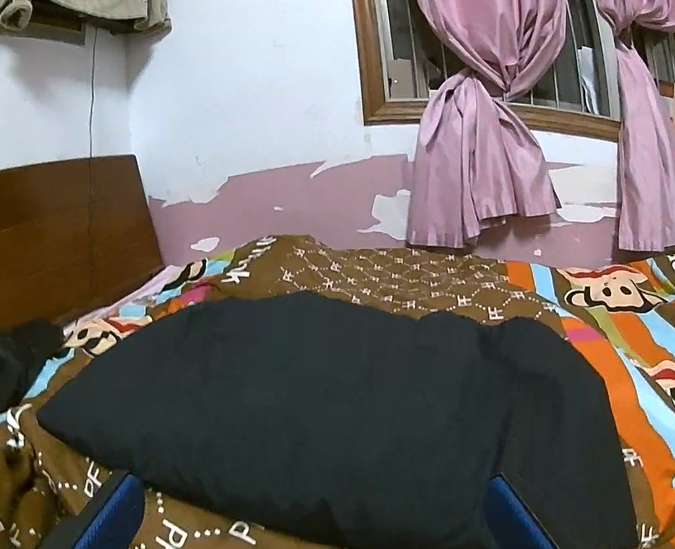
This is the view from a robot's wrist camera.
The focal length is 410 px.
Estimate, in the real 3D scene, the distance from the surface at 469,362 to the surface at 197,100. 141.9 centimetres
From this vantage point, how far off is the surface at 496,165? 117.2 centimetres
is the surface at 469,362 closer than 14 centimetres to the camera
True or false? false
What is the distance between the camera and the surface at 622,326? 79.6 centimetres
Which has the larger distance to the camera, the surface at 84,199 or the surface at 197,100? the surface at 197,100
